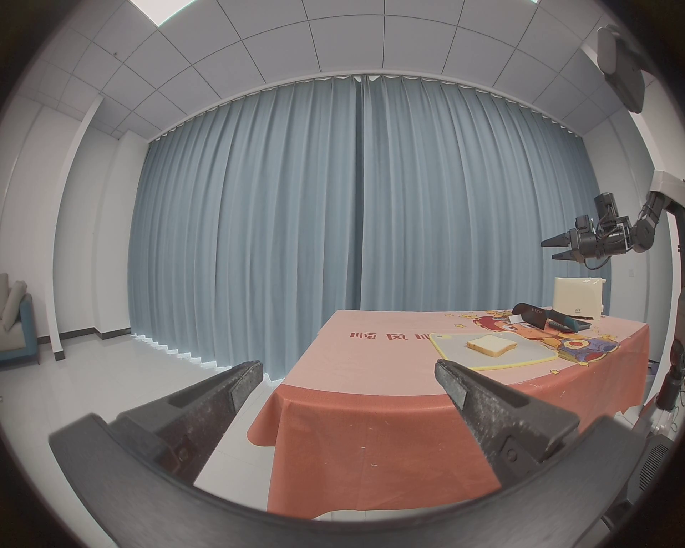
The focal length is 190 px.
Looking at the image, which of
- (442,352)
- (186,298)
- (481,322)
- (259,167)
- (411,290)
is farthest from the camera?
(186,298)

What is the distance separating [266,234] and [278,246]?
0.144 m

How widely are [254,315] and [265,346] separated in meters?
0.265

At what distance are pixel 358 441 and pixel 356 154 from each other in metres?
1.572

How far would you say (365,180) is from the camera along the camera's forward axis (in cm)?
122.7

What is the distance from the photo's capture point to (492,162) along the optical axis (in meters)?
1.151

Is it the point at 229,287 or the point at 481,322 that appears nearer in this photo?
the point at 481,322

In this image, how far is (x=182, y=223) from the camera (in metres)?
1.452

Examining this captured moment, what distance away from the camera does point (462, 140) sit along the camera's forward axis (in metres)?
1.181

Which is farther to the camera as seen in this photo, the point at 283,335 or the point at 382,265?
the point at 283,335

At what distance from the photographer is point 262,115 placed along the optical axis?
4.539 ft

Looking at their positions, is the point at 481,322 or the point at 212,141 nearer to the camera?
the point at 481,322

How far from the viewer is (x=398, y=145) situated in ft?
4.105

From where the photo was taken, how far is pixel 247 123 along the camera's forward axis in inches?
54.61

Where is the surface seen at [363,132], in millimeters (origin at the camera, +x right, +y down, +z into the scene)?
(156, -1117, 1252)

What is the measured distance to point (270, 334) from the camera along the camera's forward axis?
1333 millimetres

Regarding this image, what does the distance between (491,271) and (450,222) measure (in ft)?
1.596

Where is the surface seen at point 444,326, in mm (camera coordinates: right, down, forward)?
(310, 164, 520)

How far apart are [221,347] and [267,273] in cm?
82.5

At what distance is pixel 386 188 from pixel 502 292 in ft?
3.917

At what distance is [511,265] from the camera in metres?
1.145

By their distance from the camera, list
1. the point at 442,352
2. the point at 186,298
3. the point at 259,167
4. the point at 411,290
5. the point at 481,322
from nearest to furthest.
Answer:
the point at 442,352, the point at 481,322, the point at 411,290, the point at 259,167, the point at 186,298

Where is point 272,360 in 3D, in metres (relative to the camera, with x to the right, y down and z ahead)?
(-0.562, 0.686, 1.333)
